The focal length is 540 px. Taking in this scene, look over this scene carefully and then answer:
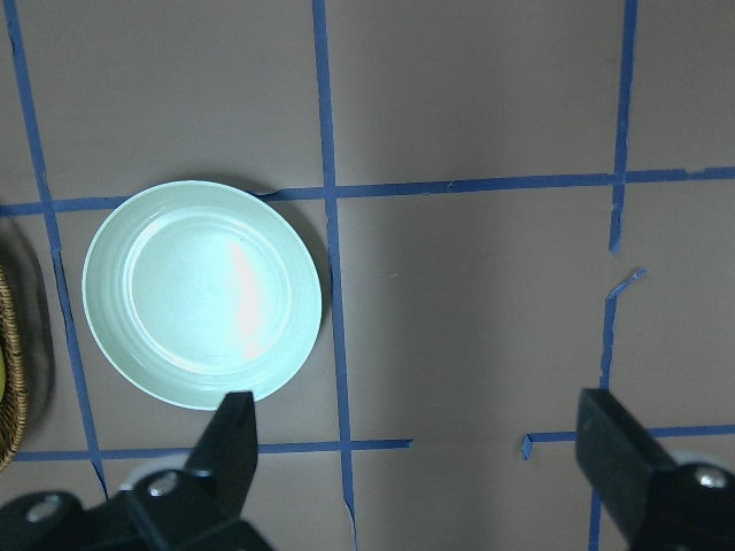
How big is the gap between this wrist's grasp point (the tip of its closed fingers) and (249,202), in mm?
304

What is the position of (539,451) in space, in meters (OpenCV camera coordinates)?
(0.151, 0.165, 0.498)

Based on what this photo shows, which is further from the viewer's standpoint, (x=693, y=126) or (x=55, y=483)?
(x=55, y=483)

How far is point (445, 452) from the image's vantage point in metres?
0.499

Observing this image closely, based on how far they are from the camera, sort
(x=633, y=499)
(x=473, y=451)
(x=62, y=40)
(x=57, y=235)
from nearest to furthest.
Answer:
(x=633, y=499) → (x=62, y=40) → (x=57, y=235) → (x=473, y=451)

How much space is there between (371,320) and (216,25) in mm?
267

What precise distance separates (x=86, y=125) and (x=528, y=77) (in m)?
0.355

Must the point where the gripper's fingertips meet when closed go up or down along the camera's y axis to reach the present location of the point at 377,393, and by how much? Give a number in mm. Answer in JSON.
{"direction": "down", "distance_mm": 70}

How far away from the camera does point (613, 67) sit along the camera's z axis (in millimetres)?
418

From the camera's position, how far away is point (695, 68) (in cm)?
41.8

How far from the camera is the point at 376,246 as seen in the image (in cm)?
45.3

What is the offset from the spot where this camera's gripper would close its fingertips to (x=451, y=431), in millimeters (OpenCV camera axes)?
(58, 106, 335)

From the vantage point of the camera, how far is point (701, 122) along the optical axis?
428 mm

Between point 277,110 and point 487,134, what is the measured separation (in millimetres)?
169

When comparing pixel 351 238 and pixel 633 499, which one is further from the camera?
pixel 351 238

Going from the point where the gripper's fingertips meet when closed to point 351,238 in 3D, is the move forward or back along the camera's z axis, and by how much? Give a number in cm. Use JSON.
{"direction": "forward", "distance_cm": 29.3}

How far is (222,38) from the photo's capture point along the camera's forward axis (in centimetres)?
41.5

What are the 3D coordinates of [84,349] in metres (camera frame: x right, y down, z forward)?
(-0.261, 0.068, 0.478)

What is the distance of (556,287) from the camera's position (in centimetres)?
46.0

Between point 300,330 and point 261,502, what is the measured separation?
0.186 m

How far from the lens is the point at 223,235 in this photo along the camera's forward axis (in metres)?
0.448

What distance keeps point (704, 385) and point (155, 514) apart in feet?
1.696

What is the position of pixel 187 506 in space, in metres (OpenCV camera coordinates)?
(-0.033, 0.041, 0.093)

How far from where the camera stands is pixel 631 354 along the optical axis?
1.557 ft

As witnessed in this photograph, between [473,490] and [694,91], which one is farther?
[473,490]

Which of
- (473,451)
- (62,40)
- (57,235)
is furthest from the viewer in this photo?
(473,451)

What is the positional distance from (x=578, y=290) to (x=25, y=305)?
48.0 centimetres
